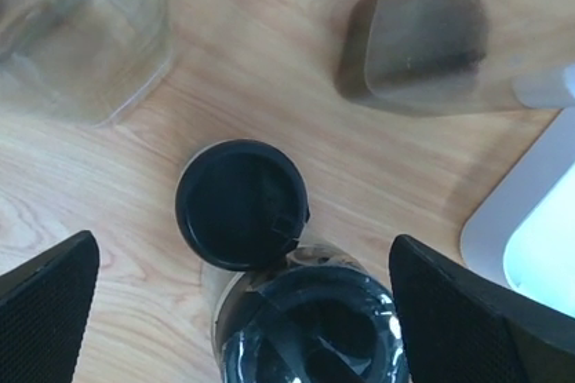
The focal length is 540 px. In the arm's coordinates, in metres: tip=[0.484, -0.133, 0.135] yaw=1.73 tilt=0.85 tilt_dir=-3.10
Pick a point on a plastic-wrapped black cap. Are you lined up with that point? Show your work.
Plastic-wrapped black cap: pixel (241, 196)
Spot straight below the gripper: (234, 243)
Offset right in the picture ≈ 0.002 m
Offset up in the picture ≈ 0.014 m
Picture right, in the arm's axes = (cos(yaw), sin(yaw)) = (cos(1.73), sin(1.73)) = (-0.159, 0.987)
Picture up, in the arm's axes = (-sin(yaw), cos(yaw)) = (-0.987, -0.159)
Move = offset right × picture right + offset up × picture up = 0.002 × (-0.159, 0.987) + 0.014 × (-0.987, -0.159) = (-0.014, 0.000) m
Target = tip + move = (0.484, -0.133) + (-0.014, 0.000) = (0.470, -0.133) m
Length of the move = √((-0.014)² + 0.000²) = 0.014 m
Lined up (within 0.02 m)? 0.014 < 0.02, so yes
